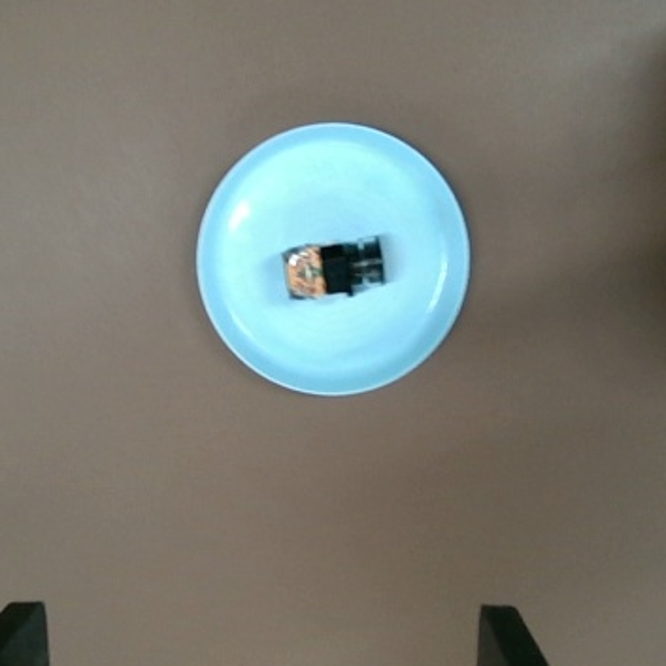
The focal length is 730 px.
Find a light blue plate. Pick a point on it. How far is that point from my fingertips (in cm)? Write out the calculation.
Where the fingertips would meet: pixel (263, 644), depth ~ 16.4 cm
Light blue plate: pixel (323, 182), depth ~ 50.1 cm
Ahead = object depth - fingertip depth = 50.1 - 16.4 = 33.7 cm
Right of the fingertips ~ 2.0 cm
Down from the fingertips ~ -19.0 cm
Distance = sqrt(ahead**2 + right**2 + down**2) = sqrt(33.7**2 + 2.0**2 + (-19.0)**2) = 38.7 cm
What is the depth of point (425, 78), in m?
0.493
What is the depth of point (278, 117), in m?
0.498
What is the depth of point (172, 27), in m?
0.485
